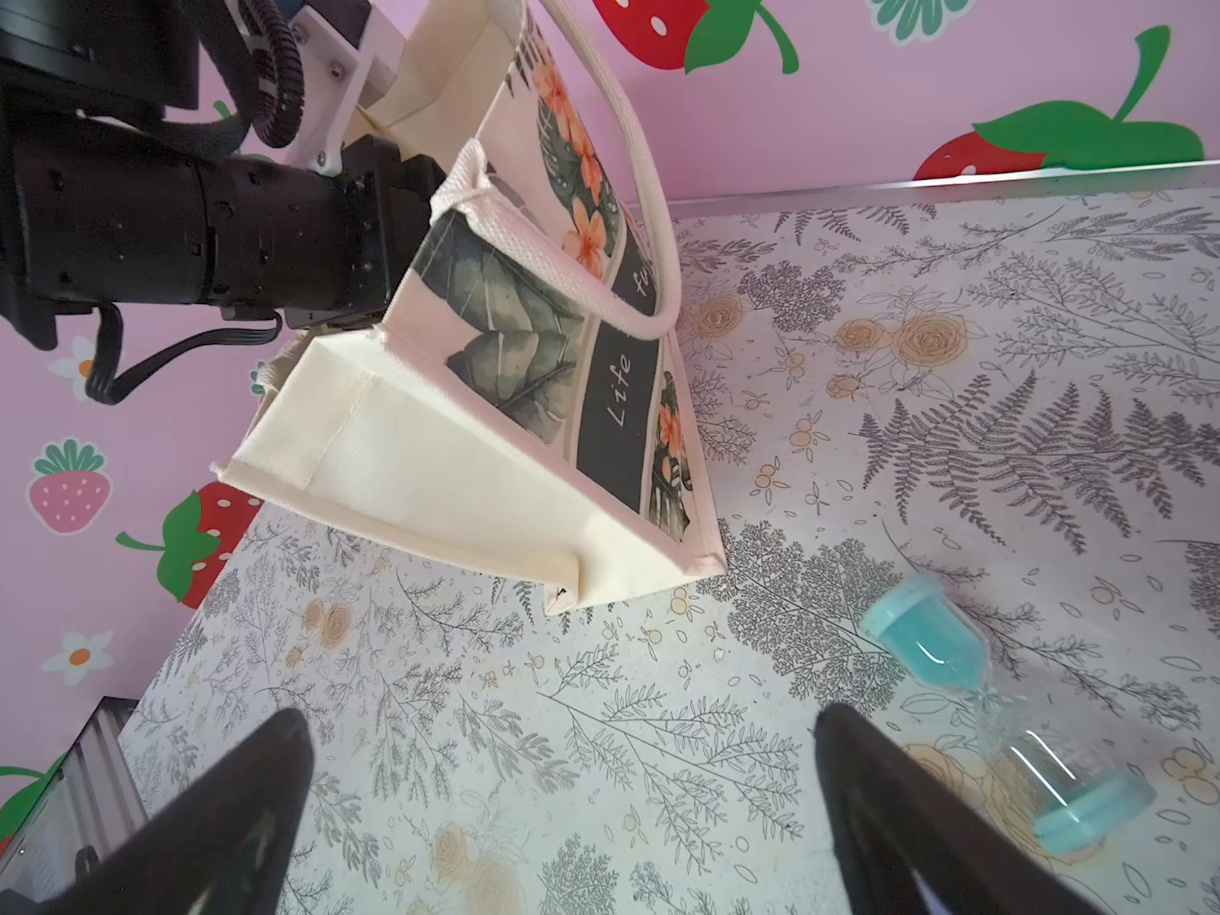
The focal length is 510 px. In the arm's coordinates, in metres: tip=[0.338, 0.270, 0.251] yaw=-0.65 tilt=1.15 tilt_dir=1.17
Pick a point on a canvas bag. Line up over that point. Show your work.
Canvas bag: pixel (484, 433)
Going straight down, the gripper lands at: (775, 808)
Offset right in the image ~ -0.049 m
Offset up in the image ~ 0.102 m
Image right, in the arm's axes = (cos(yaw), sin(yaw)) = (cos(-0.65), sin(-0.65)) = (0.796, -0.605)
Image up, in the arm's axes = (-sin(yaw), cos(yaw)) = (0.605, 0.796)
Move = offset right * image right + offset up * image up = -0.049 * (0.796, -0.605) + 0.102 * (0.605, 0.796) = (0.023, 0.111) m
Target = tip + move = (0.338, 0.270) + (0.023, 0.111) = (0.361, 0.381) m
Distance to move = sqrt(0.023**2 + 0.111**2) = 0.113 m
Lined up before the move (within 0.02 m)? 0.113 >= 0.02, so no
